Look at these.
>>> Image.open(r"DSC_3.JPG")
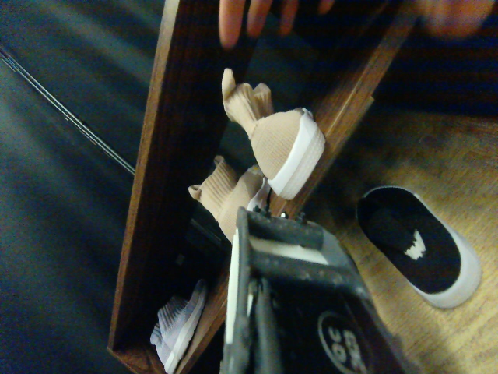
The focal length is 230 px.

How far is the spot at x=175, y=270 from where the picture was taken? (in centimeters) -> 36.7 cm, roughly.
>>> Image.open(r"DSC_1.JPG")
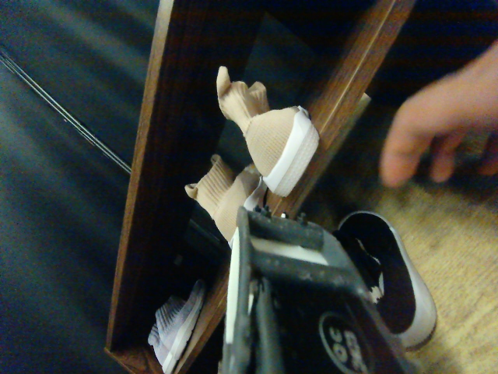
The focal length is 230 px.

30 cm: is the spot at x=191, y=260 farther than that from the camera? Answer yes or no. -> yes
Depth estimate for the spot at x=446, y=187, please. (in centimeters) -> Roughly 17.7 cm from the viewpoint.
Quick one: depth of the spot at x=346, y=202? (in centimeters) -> Looks like 30.4 cm.
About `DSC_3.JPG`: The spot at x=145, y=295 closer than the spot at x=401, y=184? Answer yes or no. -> no
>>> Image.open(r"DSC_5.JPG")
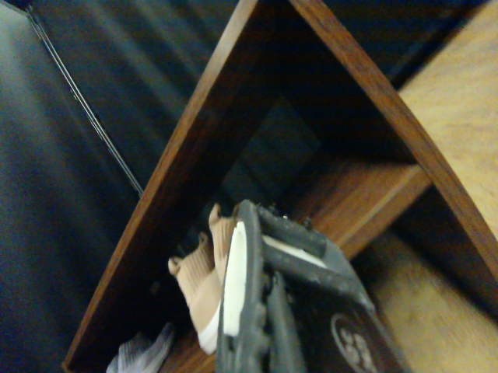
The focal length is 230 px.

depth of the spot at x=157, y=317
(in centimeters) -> Roughly 34.1 cm.
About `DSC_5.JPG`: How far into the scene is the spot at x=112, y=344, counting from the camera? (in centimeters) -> I'd say 31.0 cm.
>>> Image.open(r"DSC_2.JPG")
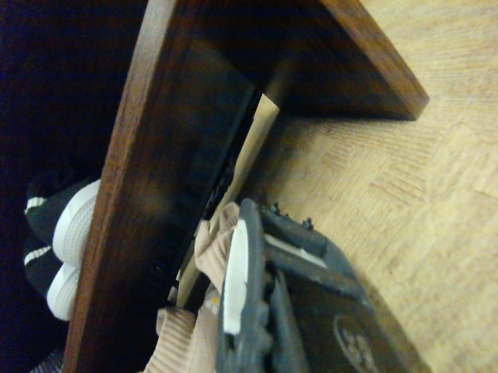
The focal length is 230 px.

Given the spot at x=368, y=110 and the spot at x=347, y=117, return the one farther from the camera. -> The spot at x=347, y=117 lies farther out.
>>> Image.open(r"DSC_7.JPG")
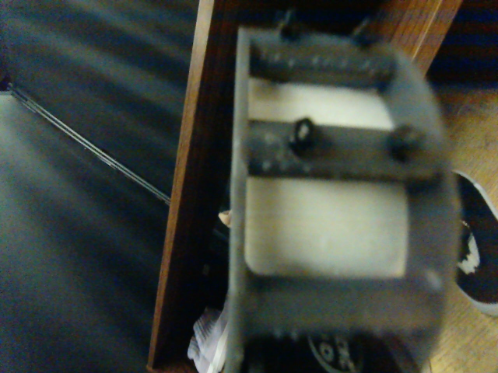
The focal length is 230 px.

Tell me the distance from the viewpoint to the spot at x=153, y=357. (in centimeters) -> Estimated at 29.5 cm.
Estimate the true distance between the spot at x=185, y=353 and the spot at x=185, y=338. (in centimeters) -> Approximately 1.6 cm.
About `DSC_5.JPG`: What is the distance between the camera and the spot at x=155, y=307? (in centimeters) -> Roughly 35.6 cm.
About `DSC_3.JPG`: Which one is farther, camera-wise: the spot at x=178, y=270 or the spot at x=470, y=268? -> It would be the spot at x=178, y=270.
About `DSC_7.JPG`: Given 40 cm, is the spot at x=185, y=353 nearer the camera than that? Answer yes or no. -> yes
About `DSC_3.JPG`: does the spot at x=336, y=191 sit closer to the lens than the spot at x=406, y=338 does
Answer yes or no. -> no
